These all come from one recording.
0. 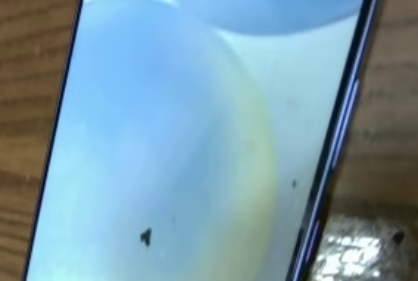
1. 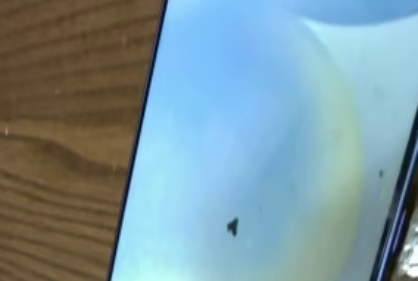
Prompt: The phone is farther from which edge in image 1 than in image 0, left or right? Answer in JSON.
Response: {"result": "left"}

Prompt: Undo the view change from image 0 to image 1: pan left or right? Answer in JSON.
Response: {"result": "right"}

